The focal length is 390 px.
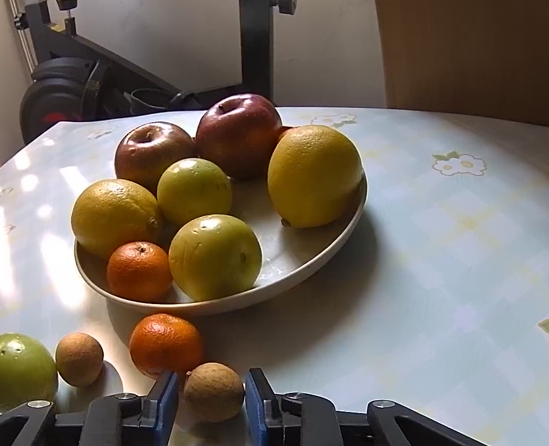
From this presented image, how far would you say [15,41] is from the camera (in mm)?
1079

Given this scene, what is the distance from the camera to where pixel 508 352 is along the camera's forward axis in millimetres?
160

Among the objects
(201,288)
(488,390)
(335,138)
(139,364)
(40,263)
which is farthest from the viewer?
(40,263)

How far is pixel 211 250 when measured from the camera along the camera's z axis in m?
0.19

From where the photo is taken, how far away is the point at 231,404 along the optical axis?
0.13 meters

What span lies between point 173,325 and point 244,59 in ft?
2.31

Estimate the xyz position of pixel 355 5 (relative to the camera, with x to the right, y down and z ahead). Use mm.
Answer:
(220, -552, 882)

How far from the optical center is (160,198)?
0.24 metres

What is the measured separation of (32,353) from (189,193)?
0.422 feet

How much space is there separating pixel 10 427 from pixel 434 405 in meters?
0.16

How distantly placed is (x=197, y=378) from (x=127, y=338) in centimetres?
9.5

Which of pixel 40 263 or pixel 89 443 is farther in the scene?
pixel 40 263

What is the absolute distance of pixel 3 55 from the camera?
1.05m

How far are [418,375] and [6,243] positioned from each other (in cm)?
36.4

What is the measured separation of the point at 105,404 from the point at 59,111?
1089mm

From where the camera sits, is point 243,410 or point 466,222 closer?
point 243,410

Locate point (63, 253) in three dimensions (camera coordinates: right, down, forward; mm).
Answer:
(-167, 21, 286)

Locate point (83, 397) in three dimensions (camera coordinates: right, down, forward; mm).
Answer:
(-99, 90, 177)

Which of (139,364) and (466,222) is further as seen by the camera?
(466,222)

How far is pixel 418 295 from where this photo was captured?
0.20m

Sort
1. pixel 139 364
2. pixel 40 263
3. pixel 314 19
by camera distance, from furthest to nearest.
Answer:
pixel 314 19 → pixel 40 263 → pixel 139 364

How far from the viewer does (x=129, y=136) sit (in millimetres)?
280

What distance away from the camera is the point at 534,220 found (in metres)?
0.23
